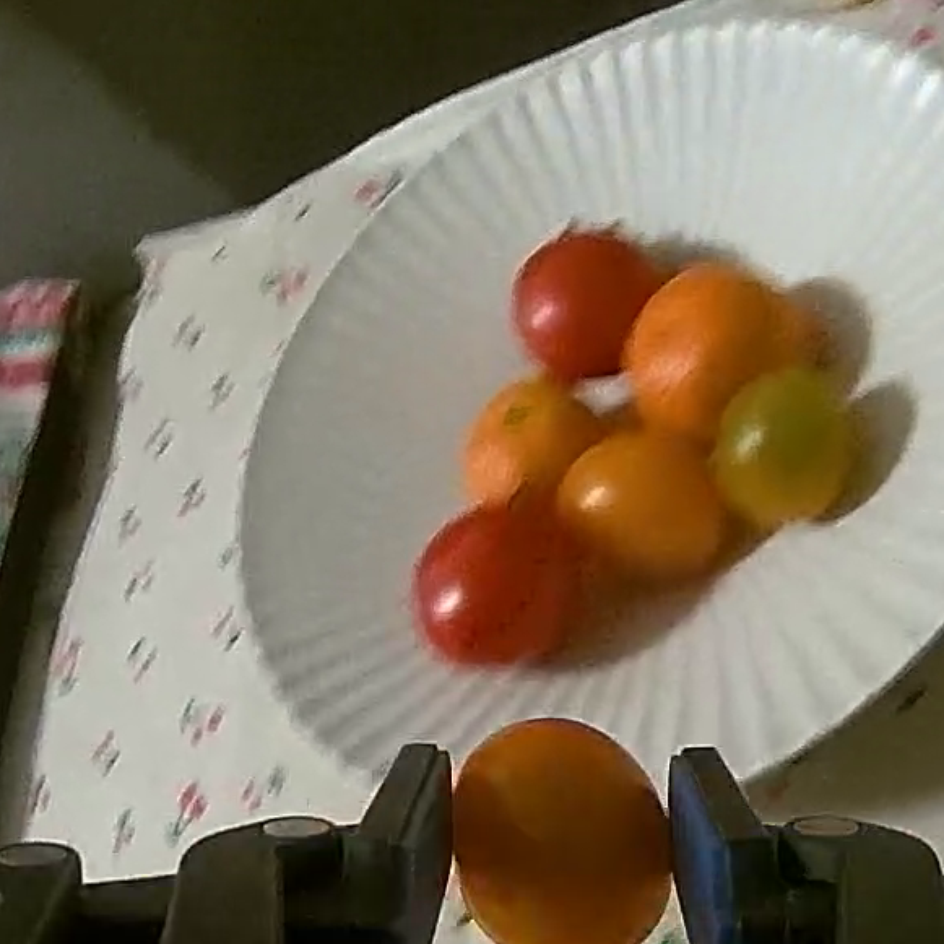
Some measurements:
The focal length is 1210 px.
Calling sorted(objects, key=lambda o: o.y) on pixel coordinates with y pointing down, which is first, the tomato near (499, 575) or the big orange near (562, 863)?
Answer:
the tomato
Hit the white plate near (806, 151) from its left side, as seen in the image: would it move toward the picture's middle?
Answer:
no
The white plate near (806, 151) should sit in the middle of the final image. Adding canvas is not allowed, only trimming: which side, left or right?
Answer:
left
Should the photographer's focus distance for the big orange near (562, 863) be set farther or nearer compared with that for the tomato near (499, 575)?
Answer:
nearer
